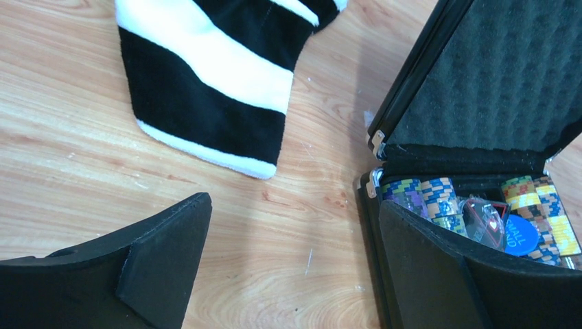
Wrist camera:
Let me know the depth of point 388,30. ~15.9 inches
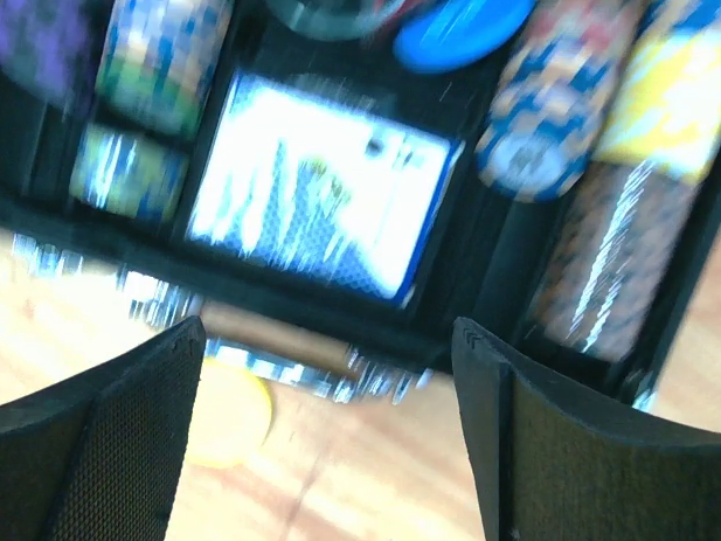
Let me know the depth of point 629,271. ~7.2 inches
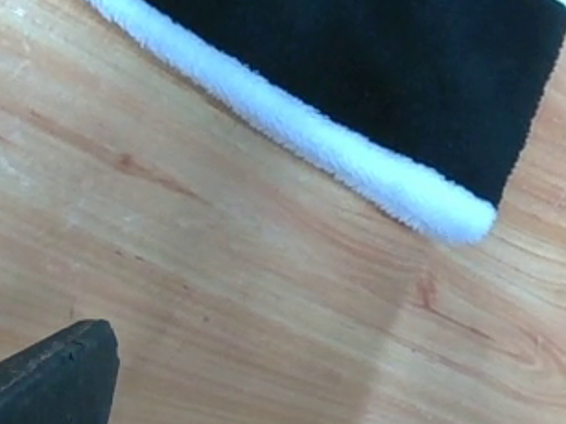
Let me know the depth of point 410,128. ~6.9 inches
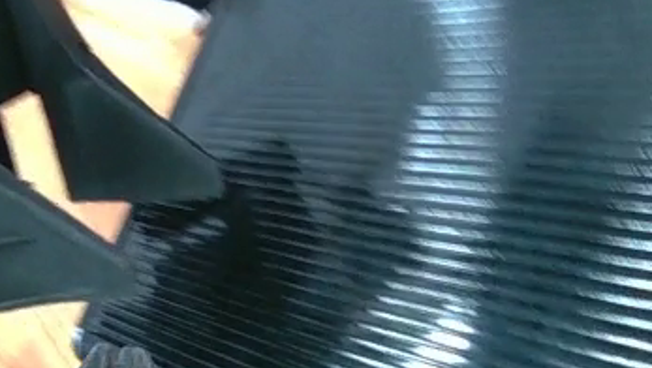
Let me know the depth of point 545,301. ~8.2 inches
